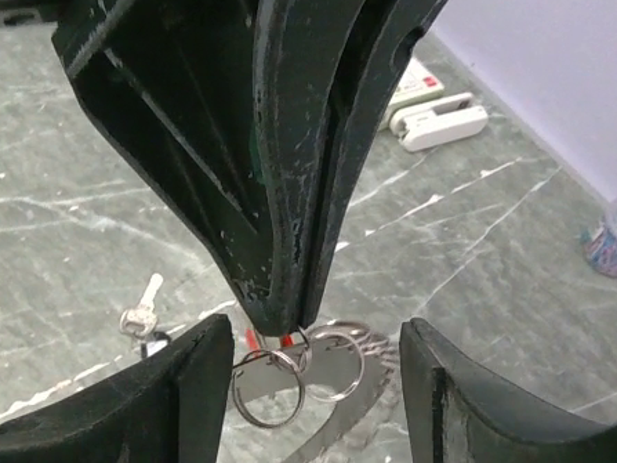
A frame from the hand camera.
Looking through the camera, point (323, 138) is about 11.1 centimetres away.
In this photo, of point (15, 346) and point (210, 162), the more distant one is point (15, 346).
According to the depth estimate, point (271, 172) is 10.5 centimetres from the camera.
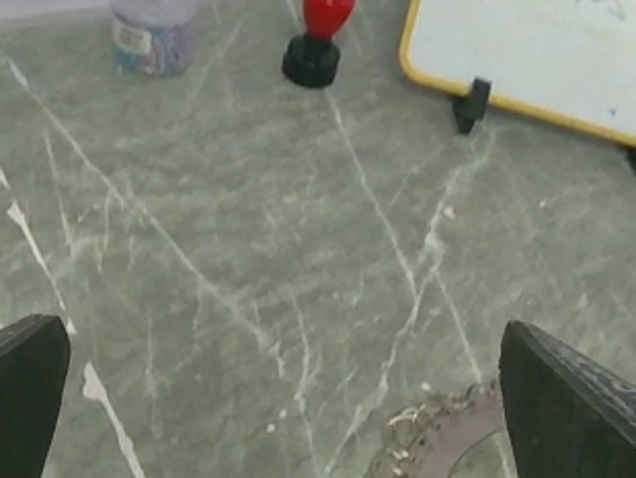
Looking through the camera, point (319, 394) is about 42.9 centimetres away.
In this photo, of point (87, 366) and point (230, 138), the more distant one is point (230, 138).
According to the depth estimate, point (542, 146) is 61.5 centimetres from the camera.
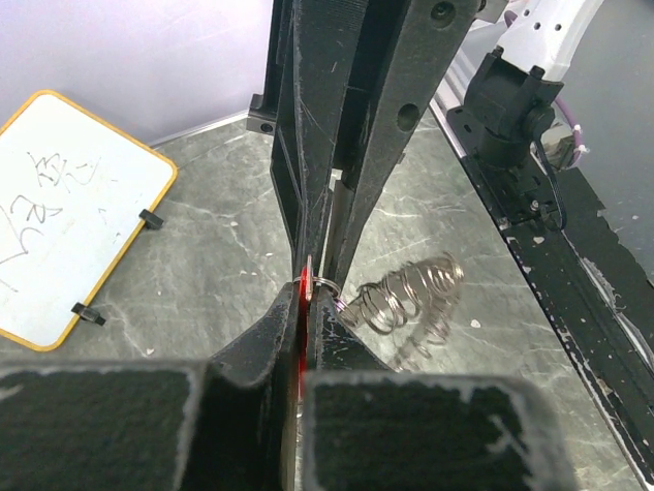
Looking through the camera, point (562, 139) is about 52.5 centimetres away.
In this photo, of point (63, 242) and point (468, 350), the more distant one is point (63, 242).
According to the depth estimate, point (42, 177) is 52.4 centimetres from the camera.
